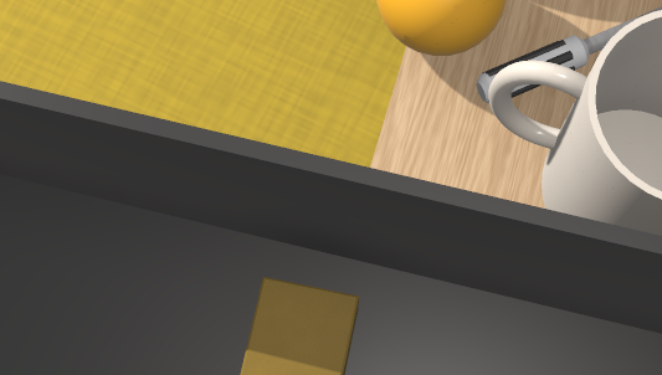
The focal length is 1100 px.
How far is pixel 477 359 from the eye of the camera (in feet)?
1.653

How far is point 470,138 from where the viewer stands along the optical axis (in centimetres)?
54.0

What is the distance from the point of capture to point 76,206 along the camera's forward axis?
1.735 feet

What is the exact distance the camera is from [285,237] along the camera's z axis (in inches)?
20.19

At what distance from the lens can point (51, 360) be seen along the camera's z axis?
506 mm

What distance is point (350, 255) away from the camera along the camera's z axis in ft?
1.682

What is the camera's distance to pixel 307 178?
41.8 cm

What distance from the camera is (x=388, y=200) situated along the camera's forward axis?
1.375ft

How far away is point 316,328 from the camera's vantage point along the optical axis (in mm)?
478
